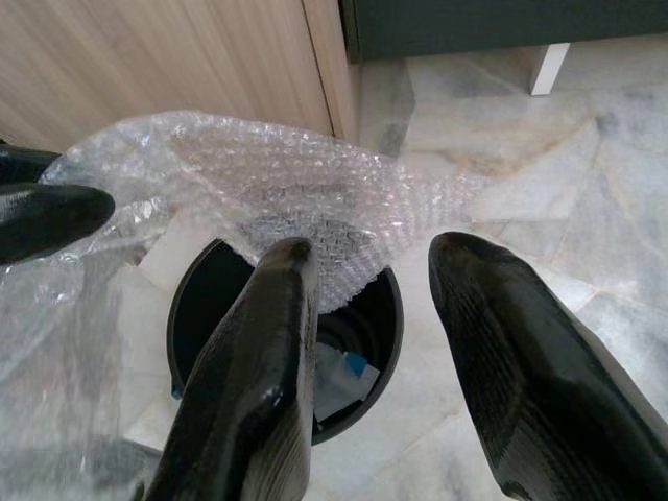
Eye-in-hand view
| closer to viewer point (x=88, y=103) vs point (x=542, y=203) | point (x=88, y=103) |
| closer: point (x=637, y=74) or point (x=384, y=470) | point (x=384, y=470) |
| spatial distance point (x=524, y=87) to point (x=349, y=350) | 67.8 cm |
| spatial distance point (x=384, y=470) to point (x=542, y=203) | 56.6 cm |
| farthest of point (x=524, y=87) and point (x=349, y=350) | point (x=524, y=87) |
